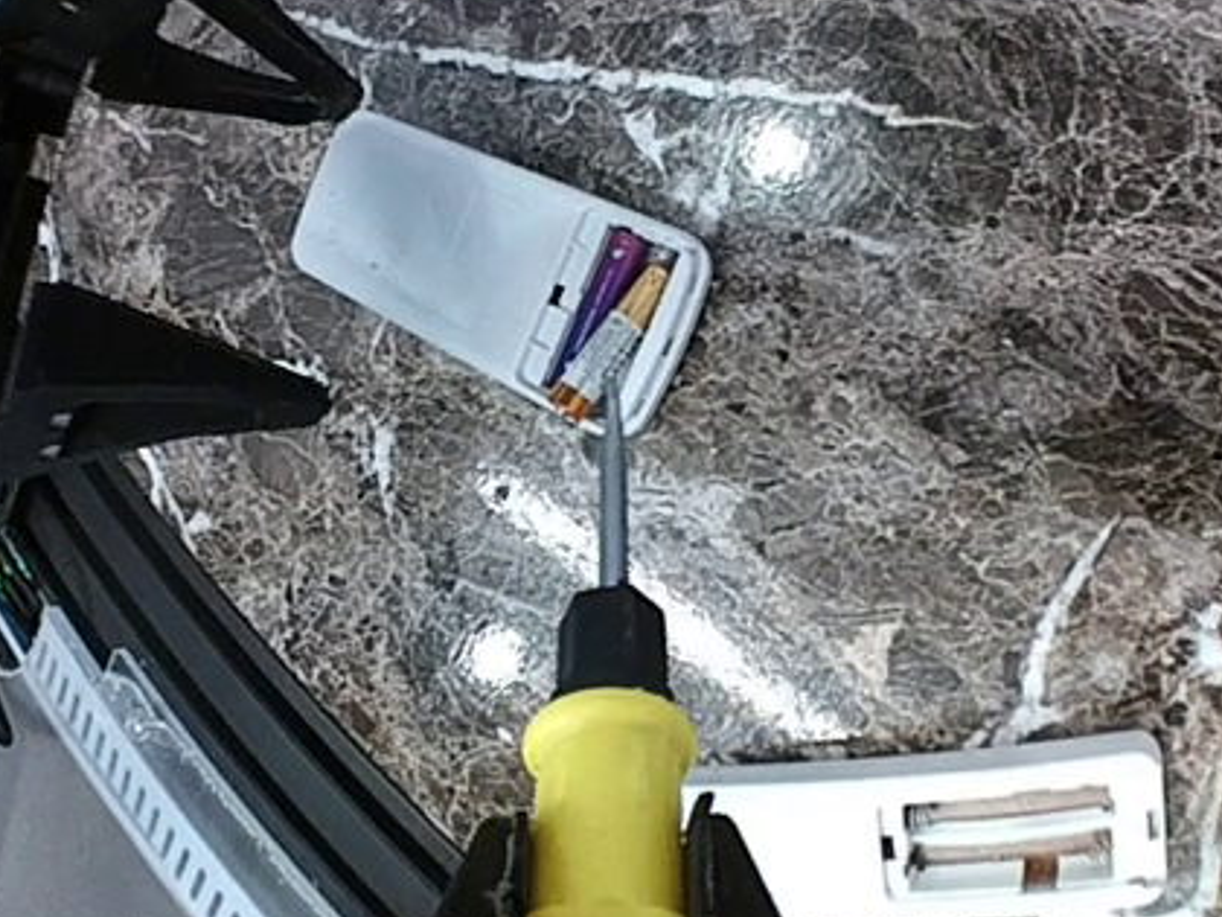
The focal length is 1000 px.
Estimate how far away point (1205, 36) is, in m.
0.194
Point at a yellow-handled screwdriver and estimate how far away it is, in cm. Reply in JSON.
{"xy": [609, 746], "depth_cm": 9.5}
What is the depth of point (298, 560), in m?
0.310
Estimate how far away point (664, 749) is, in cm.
9.8
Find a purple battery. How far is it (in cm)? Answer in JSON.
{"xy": [621, 263], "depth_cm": 24.5}
